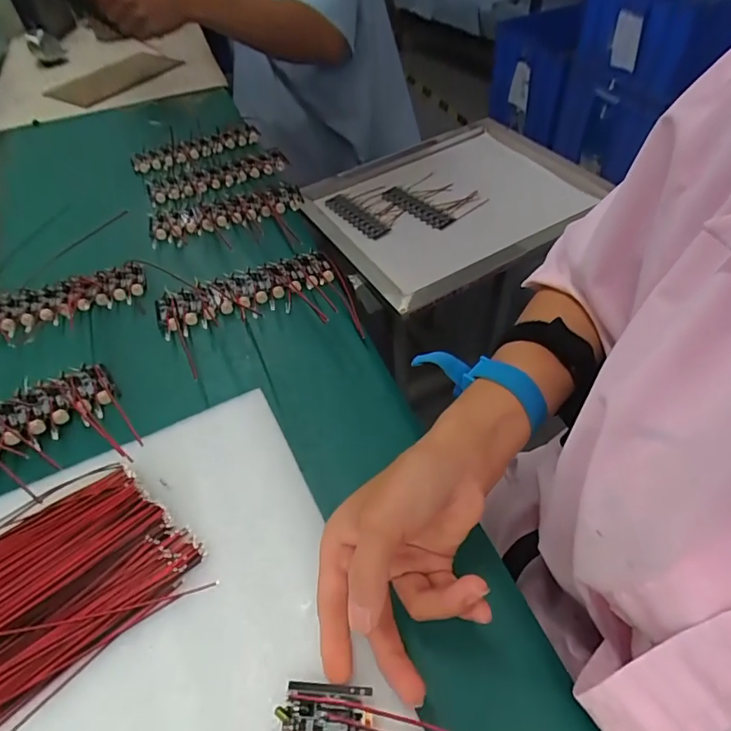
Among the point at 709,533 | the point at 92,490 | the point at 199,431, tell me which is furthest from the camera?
the point at 199,431

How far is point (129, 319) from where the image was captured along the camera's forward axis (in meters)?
0.43

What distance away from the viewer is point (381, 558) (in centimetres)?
21.4

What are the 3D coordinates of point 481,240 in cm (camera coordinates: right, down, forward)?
(22.1, -23.7, 92.1)

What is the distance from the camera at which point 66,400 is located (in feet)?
1.19

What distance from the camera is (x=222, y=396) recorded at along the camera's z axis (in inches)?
14.77

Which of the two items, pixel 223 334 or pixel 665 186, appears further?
pixel 223 334

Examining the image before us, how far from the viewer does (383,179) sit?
102.9cm

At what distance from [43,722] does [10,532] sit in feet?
0.34

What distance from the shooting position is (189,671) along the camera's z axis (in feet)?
0.80

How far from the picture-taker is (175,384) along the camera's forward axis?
383 mm

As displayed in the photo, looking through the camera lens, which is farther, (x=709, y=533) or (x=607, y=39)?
(x=607, y=39)

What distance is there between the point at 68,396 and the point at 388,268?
2.011ft

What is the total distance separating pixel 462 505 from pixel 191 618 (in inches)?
6.20

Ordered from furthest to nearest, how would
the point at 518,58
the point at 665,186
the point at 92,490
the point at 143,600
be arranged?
the point at 518,58
the point at 92,490
the point at 143,600
the point at 665,186

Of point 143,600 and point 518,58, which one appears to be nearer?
point 143,600

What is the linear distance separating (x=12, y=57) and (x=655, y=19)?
1581 mm

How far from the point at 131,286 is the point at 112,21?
0.52 metres

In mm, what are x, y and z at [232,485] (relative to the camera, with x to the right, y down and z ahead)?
(-86, 77, 312)

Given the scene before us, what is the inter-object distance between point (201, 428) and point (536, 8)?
103.68 inches

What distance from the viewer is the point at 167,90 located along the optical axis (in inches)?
34.83

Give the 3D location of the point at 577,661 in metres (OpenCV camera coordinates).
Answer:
(0.137, 0.191, 0.313)

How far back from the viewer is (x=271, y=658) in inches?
9.76
